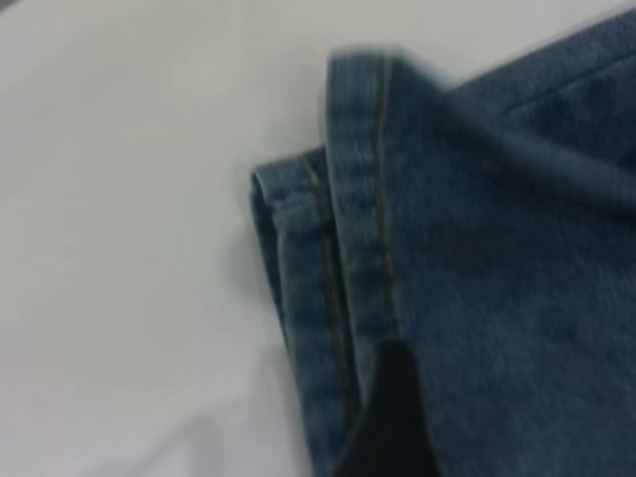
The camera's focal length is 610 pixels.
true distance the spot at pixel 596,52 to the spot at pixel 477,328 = 9 cm.
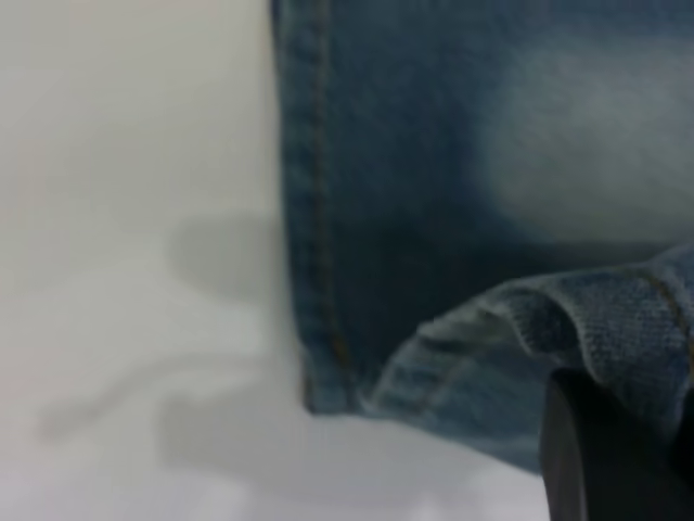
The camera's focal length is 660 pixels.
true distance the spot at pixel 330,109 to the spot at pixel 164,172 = 6 cm.
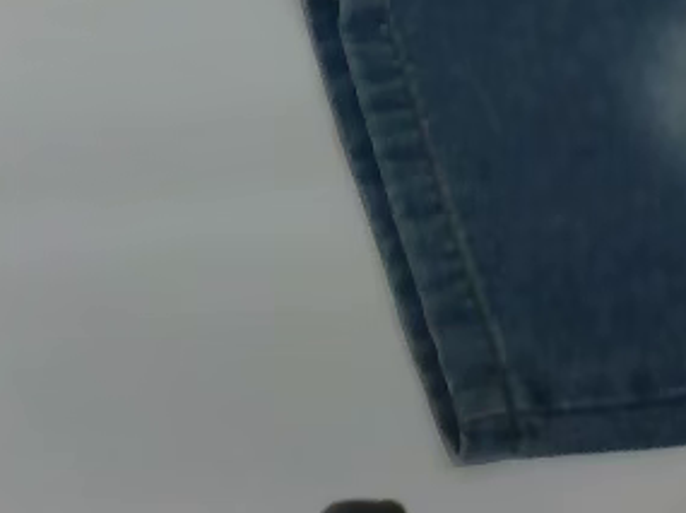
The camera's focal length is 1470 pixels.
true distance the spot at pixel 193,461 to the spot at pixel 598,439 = 11 cm.
